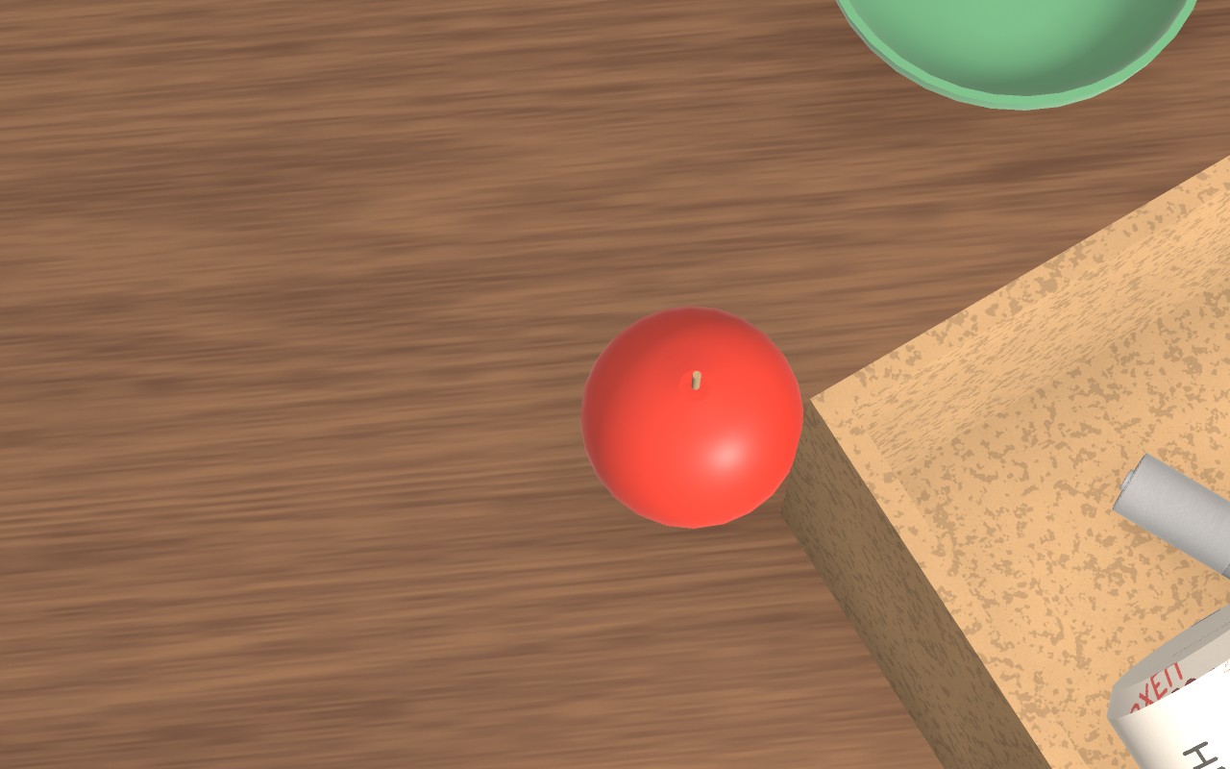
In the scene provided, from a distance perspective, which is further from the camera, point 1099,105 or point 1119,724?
point 1099,105

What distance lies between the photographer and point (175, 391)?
851mm

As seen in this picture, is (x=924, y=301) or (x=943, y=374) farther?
(x=924, y=301)

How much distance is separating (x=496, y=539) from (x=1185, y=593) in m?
0.218

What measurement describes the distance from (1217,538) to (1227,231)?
96mm

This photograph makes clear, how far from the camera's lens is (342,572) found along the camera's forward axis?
833 millimetres

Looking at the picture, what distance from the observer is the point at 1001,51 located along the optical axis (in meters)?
0.886

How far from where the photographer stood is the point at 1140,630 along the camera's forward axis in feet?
2.710

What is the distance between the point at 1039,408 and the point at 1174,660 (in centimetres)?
12.1

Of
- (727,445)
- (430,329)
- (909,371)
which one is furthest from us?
(430,329)

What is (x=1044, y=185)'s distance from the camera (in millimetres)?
875

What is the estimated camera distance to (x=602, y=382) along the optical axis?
799mm

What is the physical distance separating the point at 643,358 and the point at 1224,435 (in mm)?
196

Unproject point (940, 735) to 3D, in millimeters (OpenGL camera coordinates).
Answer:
(98, -106, -796)

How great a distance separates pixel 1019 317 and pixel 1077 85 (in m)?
0.154

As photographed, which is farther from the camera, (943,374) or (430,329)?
(430,329)

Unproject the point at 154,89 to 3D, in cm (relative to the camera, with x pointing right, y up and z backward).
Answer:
(-15.4, 9.9, -88.3)

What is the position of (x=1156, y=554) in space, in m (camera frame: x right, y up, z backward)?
(0.171, -0.054, -0.834)

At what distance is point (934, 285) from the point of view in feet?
2.834

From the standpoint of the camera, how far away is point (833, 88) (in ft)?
2.905

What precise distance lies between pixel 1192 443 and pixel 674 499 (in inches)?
6.91

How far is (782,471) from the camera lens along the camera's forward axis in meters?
0.804

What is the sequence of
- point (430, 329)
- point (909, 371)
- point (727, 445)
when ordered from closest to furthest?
point (909, 371), point (727, 445), point (430, 329)
